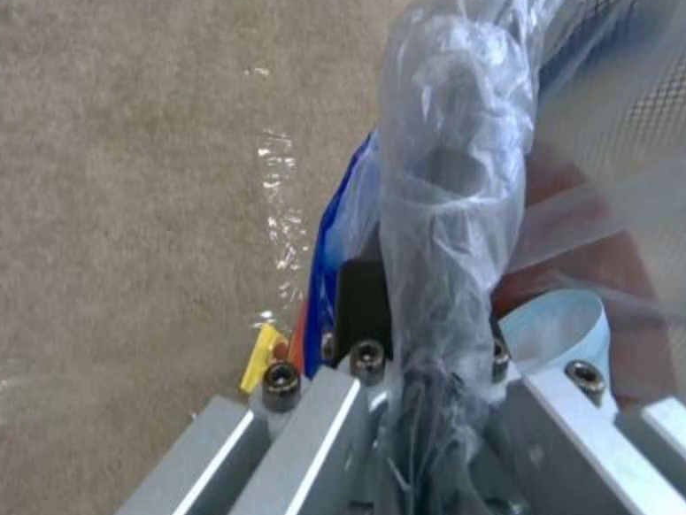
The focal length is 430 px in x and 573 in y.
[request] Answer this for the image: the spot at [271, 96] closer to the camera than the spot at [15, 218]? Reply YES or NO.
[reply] NO
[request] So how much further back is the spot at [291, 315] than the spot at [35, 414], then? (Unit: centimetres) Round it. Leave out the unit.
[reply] 9
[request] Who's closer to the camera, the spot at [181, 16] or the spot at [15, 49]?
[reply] spot at [15, 49]
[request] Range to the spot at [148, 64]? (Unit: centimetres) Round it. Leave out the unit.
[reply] 52
